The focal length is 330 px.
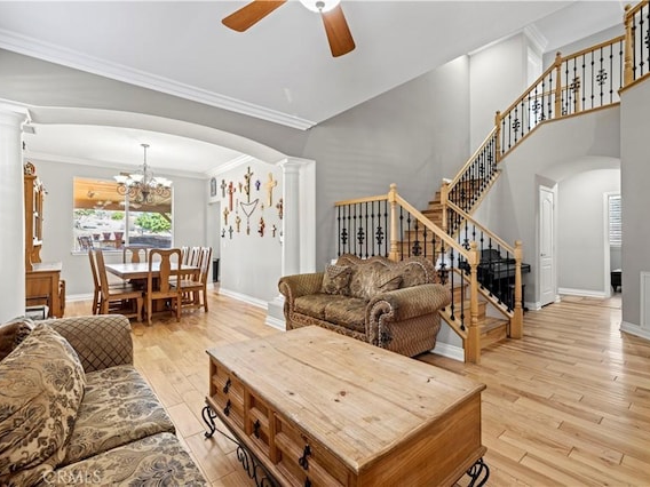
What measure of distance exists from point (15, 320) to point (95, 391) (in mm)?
460

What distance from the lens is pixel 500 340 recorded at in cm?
372

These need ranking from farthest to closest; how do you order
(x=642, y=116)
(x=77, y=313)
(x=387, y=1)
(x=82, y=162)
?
(x=82, y=162)
(x=77, y=313)
(x=642, y=116)
(x=387, y=1)

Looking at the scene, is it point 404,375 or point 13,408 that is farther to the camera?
point 404,375

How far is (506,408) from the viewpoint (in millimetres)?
2214

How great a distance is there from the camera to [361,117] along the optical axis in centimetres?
497

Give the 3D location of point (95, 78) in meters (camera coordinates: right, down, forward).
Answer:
(-2.00, -1.45, 2.97)

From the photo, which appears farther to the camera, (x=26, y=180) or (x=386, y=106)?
(x=386, y=106)

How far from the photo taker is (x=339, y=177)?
185 inches

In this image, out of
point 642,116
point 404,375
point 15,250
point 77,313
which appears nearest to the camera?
point 404,375

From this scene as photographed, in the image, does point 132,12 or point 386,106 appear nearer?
point 132,12

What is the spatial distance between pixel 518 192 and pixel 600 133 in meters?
1.36

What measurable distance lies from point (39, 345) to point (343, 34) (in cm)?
225

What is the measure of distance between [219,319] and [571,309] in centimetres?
564

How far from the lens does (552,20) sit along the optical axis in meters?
6.42

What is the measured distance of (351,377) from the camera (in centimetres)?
156

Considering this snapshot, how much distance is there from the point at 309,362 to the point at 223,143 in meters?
3.12

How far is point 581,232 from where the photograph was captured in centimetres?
666

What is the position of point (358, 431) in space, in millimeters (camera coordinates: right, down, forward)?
(116, 642, 1131)

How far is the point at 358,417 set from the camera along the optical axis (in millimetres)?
1216

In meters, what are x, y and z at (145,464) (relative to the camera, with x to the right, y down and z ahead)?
(-0.57, 0.71, 1.08)

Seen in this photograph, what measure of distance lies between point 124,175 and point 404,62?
6150mm

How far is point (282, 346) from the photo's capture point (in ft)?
6.53
